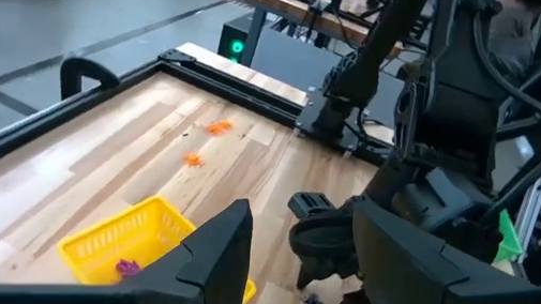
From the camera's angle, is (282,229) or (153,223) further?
(282,229)

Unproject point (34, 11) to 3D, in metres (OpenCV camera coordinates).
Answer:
(-1.822, -1.089, 2.702)

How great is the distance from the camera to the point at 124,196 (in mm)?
444

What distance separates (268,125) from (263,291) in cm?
35.5

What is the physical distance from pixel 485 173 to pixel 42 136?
537mm

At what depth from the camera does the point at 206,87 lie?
716mm

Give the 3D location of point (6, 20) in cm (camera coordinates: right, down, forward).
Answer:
(-185.8, -92.5, 246.5)

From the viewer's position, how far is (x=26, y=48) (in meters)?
2.248

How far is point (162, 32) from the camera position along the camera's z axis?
10.025 ft

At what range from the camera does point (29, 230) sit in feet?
1.217

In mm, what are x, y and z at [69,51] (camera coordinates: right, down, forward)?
(-1365, -679, 2366)

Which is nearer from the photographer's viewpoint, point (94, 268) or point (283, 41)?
point (94, 268)

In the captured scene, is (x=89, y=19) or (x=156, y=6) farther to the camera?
(x=156, y=6)

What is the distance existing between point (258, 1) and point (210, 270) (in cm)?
172.9

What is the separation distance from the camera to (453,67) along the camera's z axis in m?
0.301

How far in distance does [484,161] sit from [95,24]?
10.390ft

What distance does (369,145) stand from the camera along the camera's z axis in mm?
690

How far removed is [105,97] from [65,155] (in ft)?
0.505

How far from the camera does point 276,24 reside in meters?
1.724

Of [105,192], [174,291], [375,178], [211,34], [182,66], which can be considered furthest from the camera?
[211,34]

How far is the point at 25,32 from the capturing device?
7.893 ft

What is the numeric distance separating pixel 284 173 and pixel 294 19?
123.7 centimetres

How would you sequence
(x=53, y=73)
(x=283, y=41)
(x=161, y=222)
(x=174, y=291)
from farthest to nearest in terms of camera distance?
1. (x=53, y=73)
2. (x=283, y=41)
3. (x=161, y=222)
4. (x=174, y=291)
